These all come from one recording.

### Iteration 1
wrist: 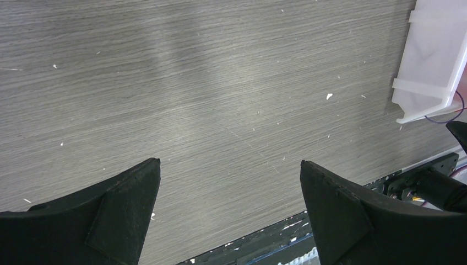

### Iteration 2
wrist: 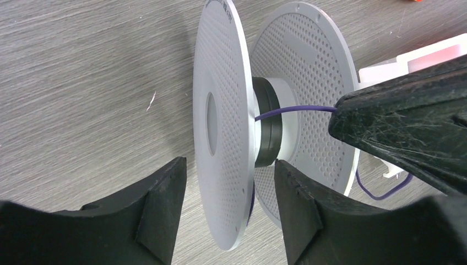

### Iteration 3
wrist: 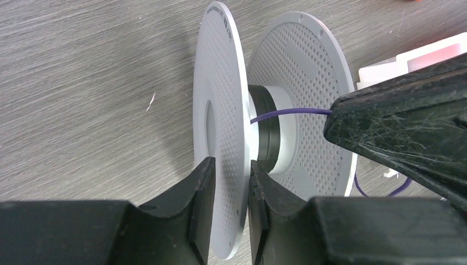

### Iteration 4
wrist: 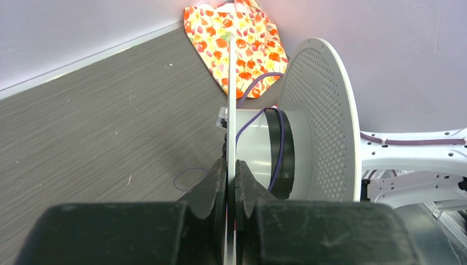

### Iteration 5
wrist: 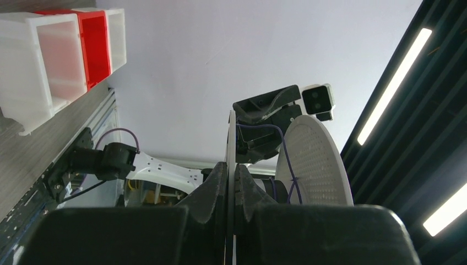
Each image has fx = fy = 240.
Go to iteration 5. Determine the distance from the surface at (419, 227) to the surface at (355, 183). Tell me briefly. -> Straight line: 0.889 m.
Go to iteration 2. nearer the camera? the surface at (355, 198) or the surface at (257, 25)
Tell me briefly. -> Going with the surface at (257, 25).
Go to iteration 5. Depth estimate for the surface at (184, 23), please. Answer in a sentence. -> The camera is 0.702 m from the surface at (184, 23).
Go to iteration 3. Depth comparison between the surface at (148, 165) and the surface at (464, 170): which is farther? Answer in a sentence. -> The surface at (148, 165) is more distant.
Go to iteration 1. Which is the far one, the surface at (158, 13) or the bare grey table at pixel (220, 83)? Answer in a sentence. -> That would be the bare grey table at pixel (220, 83).
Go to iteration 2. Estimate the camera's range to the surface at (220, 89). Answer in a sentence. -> The surface at (220, 89) sits about 0.149 m away.
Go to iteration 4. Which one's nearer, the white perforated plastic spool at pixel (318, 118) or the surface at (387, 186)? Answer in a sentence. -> The white perforated plastic spool at pixel (318, 118) is nearer the lens.
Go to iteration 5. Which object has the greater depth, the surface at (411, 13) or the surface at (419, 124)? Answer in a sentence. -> The surface at (419, 124) lies farther out.
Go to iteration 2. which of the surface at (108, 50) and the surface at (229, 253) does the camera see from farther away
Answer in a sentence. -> The surface at (229, 253) lies farther out.
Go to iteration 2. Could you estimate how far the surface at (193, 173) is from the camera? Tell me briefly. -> Close to 0.308 m.
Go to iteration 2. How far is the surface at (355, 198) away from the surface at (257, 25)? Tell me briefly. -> About 0.314 m apart.
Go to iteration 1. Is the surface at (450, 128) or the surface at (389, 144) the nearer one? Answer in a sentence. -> The surface at (450, 128) is closer to the camera.
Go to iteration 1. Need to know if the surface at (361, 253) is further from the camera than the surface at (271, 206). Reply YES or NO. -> NO
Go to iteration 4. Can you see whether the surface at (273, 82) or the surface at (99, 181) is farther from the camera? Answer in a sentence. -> The more distant is the surface at (273, 82).
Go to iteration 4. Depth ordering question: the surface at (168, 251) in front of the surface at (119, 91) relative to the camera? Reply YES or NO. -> YES
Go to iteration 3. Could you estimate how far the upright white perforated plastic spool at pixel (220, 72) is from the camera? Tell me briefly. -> Around 0.139 m.
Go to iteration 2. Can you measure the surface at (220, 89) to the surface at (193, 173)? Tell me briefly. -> Straight line: 0.182 m.
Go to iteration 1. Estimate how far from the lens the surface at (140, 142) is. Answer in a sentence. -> The surface at (140, 142) sits about 0.254 m away.
